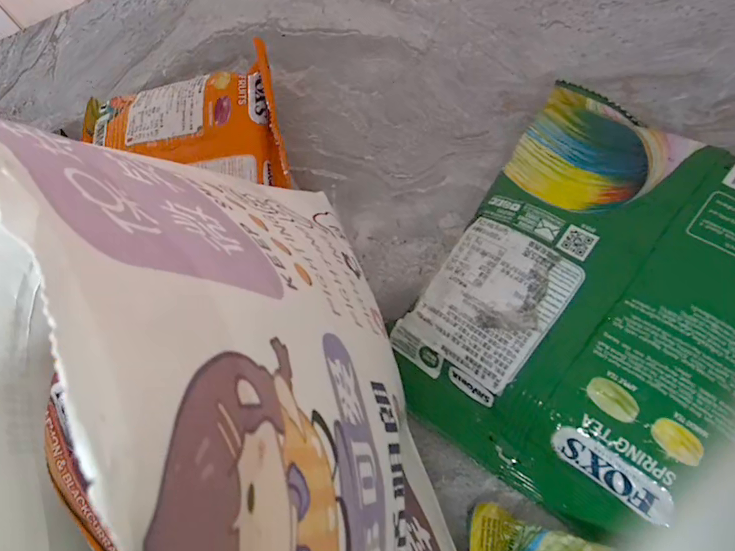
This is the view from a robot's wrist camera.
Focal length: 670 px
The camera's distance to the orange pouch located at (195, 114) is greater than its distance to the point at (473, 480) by seventy-two millimetres.
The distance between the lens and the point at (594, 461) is three hundred twenty-eight millimetres.
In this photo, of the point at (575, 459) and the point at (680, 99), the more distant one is the point at (680, 99).
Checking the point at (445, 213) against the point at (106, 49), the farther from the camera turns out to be the point at (106, 49).
